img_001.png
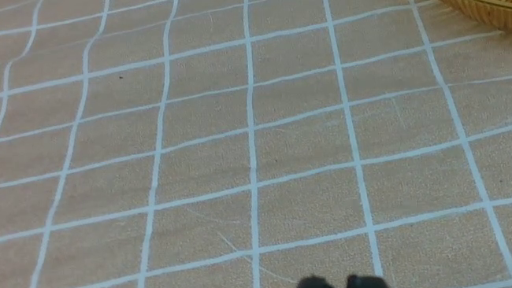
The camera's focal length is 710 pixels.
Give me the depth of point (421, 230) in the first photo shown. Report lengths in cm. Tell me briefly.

27.7 centimetres from the camera.

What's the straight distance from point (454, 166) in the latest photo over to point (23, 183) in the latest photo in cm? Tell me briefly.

roughly 21.1 centimetres

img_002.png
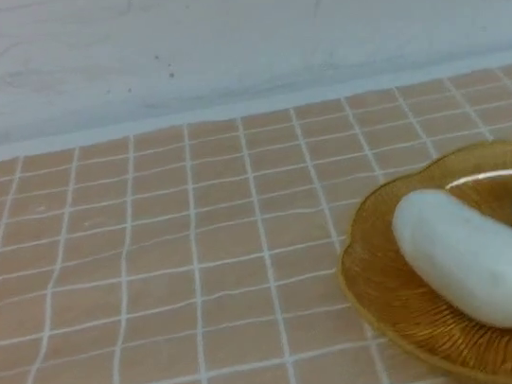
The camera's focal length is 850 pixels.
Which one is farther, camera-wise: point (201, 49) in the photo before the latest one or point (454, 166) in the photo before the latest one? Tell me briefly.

It's point (201, 49) in the photo before the latest one.

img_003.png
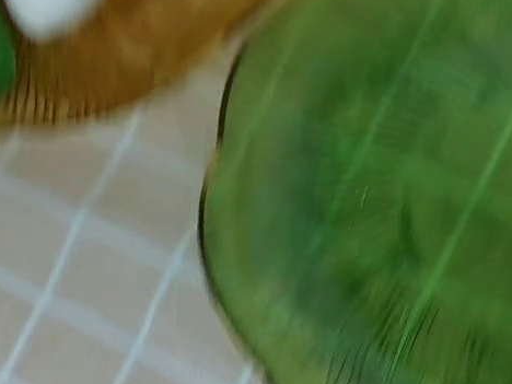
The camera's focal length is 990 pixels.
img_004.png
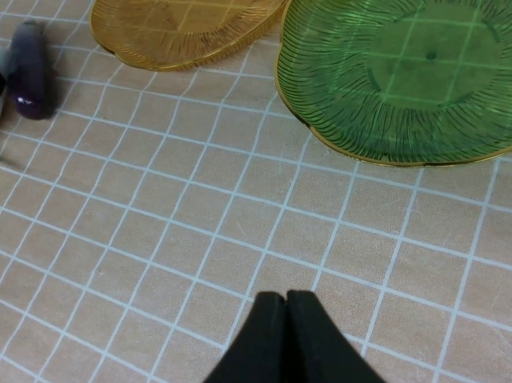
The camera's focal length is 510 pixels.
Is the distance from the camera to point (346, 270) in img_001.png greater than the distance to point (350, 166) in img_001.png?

nope

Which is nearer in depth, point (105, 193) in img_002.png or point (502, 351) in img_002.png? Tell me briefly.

Point (502, 351) in img_002.png is closer to the camera.

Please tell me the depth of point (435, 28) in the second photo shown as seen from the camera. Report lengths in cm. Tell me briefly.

Depth: 78.6 centimetres.

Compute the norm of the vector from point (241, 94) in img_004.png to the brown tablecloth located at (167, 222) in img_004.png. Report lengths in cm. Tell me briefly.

About 13.6 centimetres, straight-line.

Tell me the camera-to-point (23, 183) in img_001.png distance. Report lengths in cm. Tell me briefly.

About 36.7 centimetres.

